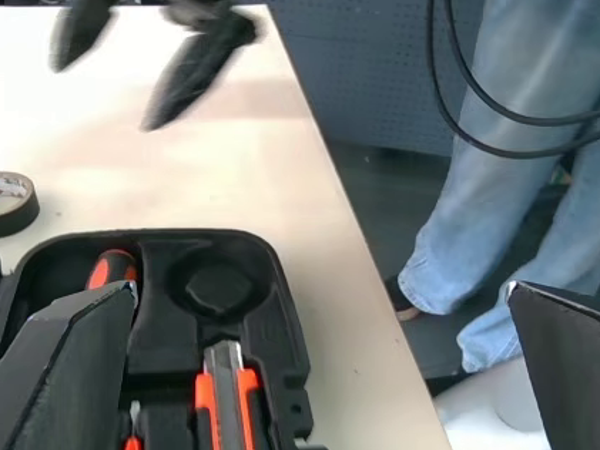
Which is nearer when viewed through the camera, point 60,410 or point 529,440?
point 60,410

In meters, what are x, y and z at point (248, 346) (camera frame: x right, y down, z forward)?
(-0.024, 0.057, 0.260)

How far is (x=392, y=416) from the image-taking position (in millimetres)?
262

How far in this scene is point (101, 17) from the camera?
1.043 feet

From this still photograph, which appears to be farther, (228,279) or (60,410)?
(228,279)

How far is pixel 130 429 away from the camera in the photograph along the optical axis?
222mm

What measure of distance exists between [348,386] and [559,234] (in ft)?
2.666

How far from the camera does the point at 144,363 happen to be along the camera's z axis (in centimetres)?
25.1

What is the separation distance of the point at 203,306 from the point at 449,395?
0.276 meters

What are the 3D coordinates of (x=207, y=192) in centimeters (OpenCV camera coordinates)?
(-6.5, -2.2, 39.4)

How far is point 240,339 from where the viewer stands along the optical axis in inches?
10.44

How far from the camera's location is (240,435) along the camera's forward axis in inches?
8.59

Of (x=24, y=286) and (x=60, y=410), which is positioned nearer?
(x=60, y=410)

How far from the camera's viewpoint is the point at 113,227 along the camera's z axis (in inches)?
14.09

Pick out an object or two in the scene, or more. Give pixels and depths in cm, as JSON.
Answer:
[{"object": "open tool case", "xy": [250, 358], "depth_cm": 25.4}]

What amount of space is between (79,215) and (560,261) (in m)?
0.838

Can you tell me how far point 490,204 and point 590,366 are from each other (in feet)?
3.167

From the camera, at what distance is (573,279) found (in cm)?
95.4
